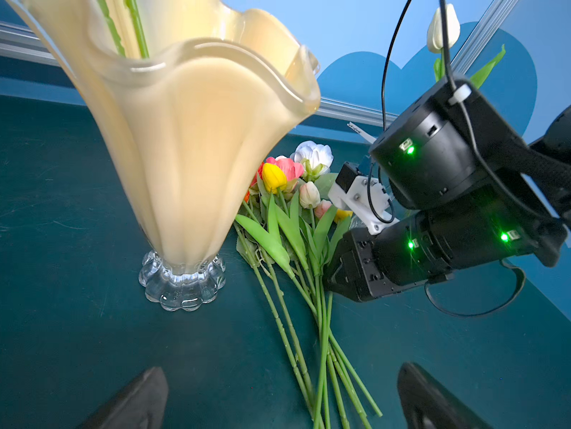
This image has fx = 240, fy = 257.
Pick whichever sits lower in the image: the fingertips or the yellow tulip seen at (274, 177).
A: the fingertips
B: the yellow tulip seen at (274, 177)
A: the fingertips
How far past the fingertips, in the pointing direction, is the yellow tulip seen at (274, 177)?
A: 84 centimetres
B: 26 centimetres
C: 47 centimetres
B: 26 centimetres
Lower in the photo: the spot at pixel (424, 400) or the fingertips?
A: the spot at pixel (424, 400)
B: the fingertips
A: the spot at pixel (424, 400)
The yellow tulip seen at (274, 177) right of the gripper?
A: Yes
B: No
B: No
